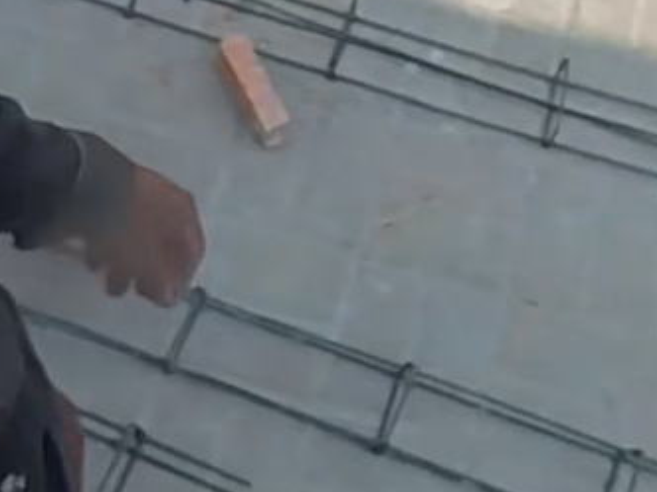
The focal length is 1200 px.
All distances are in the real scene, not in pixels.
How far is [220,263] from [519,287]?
410 millimetres

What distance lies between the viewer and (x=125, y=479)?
1492 mm

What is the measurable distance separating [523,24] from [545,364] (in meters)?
0.496

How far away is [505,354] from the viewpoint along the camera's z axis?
1.633 metres

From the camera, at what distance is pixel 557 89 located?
5.506 ft

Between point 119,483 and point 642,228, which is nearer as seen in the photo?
point 119,483

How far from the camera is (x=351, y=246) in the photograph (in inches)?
64.66

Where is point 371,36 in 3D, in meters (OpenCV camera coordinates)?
(0.060, -0.298, 1.685)

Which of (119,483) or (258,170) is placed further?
(258,170)

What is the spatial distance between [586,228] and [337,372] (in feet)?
1.344

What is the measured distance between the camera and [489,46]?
1697 millimetres

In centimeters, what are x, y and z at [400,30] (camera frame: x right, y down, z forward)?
(10.3, -30.8, 169.7)

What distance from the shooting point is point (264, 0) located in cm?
168.6

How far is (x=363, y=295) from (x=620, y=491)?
41.8 cm

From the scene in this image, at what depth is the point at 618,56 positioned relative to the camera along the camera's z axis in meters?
1.686

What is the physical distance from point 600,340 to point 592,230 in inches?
6.11

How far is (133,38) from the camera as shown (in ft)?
5.534

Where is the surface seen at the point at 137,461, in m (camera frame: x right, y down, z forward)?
(-0.237, 0.267, 1.502)

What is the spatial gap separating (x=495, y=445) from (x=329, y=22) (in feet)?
2.045

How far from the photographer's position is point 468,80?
5.542 ft
